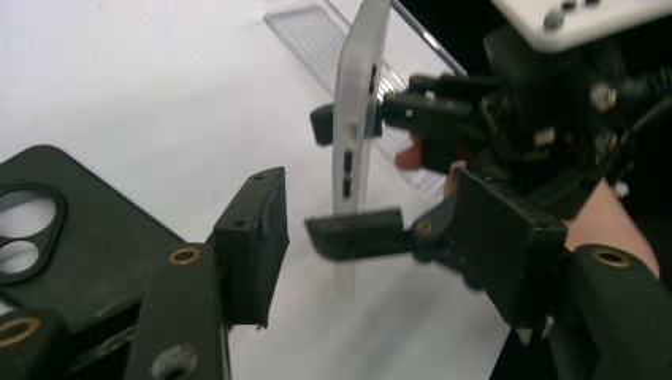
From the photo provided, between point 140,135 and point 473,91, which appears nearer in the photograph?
point 473,91

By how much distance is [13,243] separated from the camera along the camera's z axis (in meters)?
0.185

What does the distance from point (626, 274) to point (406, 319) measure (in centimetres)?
23.2

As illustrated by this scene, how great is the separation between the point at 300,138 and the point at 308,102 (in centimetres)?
4.8

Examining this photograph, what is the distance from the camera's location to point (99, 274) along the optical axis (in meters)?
0.192

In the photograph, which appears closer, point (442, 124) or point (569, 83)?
point (569, 83)

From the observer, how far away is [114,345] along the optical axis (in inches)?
2.42

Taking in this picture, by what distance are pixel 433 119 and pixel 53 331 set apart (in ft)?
0.570

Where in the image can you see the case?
(360, 103)

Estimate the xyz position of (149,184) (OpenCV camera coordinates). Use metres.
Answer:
(-0.130, -0.004, 0.238)

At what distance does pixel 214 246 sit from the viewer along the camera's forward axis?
0.245ft

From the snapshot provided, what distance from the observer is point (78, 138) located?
0.232 meters

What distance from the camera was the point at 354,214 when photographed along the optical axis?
0.470 feet

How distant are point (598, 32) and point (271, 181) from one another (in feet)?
0.410

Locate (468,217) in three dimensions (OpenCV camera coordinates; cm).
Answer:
(3.7, 0.8, 9.7)

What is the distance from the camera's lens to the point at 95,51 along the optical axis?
268 millimetres

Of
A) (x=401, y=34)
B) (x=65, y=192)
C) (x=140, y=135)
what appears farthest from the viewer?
(x=401, y=34)

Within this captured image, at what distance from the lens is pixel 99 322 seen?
0.211 ft
